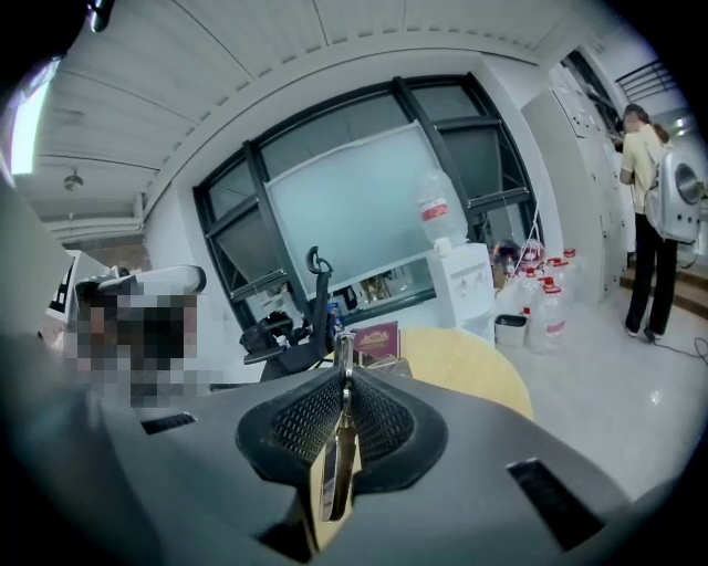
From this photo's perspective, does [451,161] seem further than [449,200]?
Yes

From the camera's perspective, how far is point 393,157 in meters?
1.26

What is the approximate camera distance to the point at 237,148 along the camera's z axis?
1245mm

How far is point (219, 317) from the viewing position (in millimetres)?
1503

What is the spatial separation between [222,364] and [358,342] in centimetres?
170.1

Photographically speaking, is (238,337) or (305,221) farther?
(238,337)

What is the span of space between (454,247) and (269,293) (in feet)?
5.85

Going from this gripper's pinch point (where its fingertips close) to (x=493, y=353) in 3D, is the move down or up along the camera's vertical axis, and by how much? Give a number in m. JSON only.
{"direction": "down", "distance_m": 0.100}

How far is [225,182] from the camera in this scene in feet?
4.99

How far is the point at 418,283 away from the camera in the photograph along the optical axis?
1.61 meters

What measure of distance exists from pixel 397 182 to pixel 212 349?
235.0 centimetres

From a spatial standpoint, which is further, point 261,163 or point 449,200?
point 261,163

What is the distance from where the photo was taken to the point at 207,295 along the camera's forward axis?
4.677 ft

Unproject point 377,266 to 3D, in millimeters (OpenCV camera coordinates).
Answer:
(236, -166, 1516)

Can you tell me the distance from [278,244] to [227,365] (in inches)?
53.16

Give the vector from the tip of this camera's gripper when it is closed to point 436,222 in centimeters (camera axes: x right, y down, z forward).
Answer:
(47.7, -40.1, 74.0)

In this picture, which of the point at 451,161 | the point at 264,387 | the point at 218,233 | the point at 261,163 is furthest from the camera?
the point at 218,233

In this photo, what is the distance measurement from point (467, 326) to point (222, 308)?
2223 mm

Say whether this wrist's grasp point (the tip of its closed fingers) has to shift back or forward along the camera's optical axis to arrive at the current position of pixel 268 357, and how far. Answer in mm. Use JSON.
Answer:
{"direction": "forward", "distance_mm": 628}

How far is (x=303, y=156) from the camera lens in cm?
138.4

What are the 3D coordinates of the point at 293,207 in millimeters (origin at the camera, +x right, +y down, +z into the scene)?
(-546, -733, 1452)

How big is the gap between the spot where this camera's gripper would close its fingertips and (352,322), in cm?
156.8

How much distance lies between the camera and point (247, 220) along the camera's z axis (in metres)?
1.56

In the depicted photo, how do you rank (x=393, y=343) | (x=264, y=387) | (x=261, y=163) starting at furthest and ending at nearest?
(x=261, y=163) > (x=393, y=343) > (x=264, y=387)

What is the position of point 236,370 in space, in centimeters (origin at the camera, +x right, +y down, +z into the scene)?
(-124.2, 92.2, 148.3)

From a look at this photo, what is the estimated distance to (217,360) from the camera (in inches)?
52.27

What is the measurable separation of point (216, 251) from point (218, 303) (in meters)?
0.60
